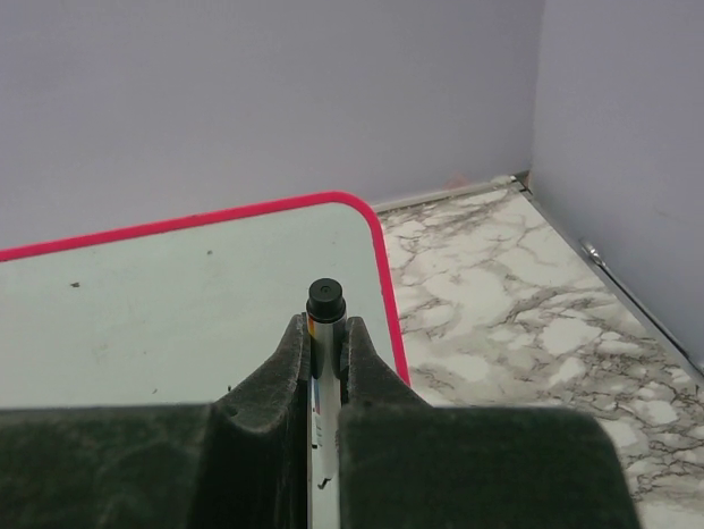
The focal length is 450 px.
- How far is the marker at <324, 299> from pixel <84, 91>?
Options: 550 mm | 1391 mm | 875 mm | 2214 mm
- 550 mm
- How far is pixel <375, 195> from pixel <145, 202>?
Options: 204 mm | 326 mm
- 326 mm
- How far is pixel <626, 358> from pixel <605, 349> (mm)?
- 18 mm
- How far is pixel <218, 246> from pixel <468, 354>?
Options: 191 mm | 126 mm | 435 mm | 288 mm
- 288 mm
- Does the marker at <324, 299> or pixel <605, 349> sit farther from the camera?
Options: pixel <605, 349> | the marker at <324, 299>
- pixel <605, 349>
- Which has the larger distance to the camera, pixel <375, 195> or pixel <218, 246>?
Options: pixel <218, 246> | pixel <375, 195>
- pixel <375, 195>
